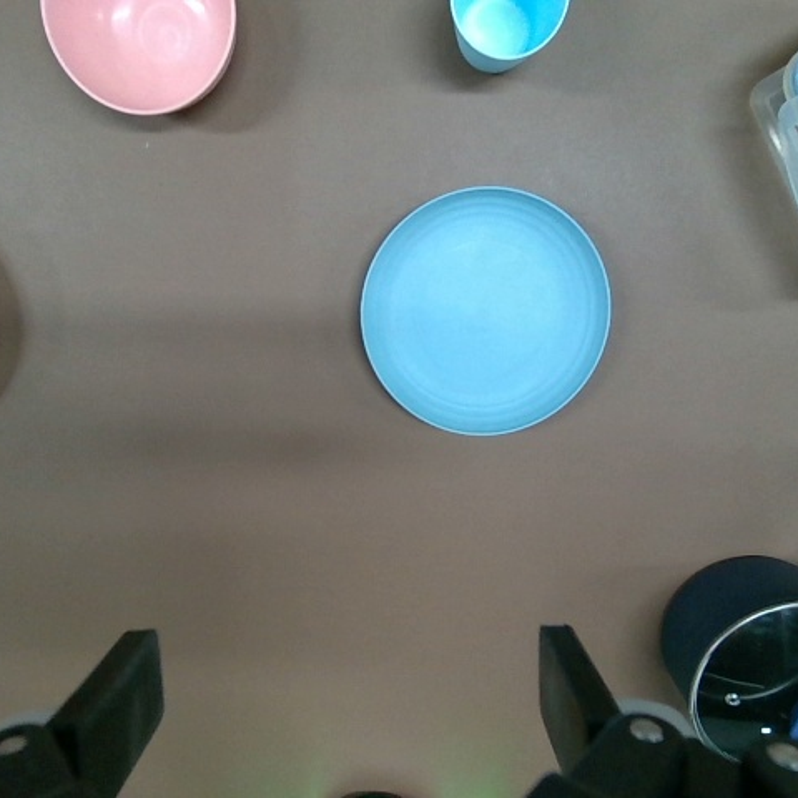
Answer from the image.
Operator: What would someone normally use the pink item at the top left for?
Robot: It's a bowl, normally used for holding or serving food.
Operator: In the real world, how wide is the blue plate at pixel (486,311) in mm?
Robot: I'd put it at 204 millimetres.
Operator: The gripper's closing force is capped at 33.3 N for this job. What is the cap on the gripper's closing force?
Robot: 33.3 N
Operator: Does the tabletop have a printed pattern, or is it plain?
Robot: It's plain, with no printed pattern.
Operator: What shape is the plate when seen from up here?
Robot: The plate is round.
